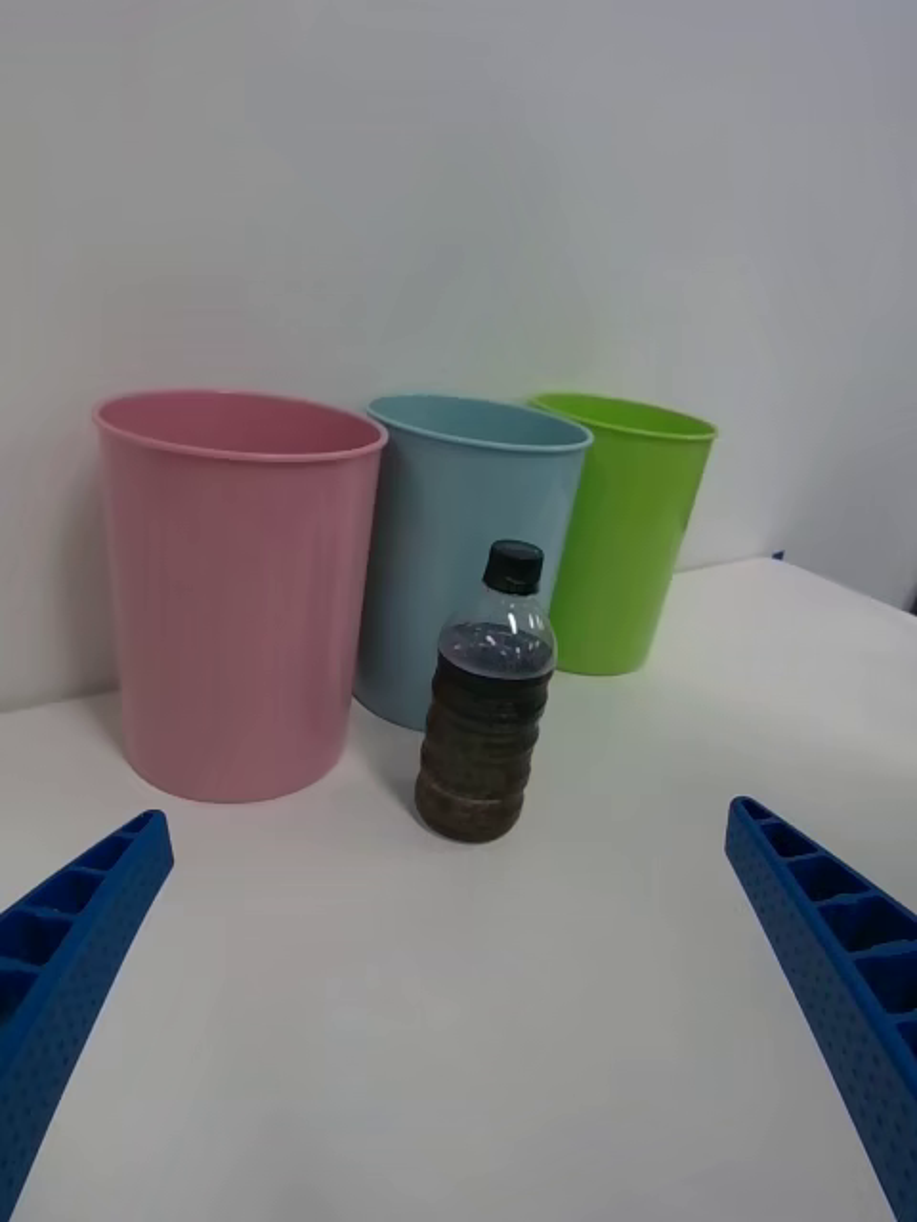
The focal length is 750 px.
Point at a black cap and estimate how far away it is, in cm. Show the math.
Pixel: (507, 566)
Endpoints: (488, 562), (541, 572)
Span in the image = sqrt((541 - 488)**2 + (572 - 562)**2) = 54 px
True span ~ 2.9 cm
Distance = focal length * true span / span in the image = 750 * 2.9 / 54 = 40.3 cm
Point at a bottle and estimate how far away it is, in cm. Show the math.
Pixel: (491, 676)
Endpoints: (434, 678), (545, 704)
Span in the image = sqrt((545 - 434)**2 + (704 - 678)**2) = 114 px
True span ~ 6.6 cm
Distance = focal length * true span / span in the image = 750 * 6.6 / 114 = 43.4 cm
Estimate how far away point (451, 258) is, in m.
0.581
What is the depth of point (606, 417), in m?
0.725
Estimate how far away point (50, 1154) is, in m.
0.277
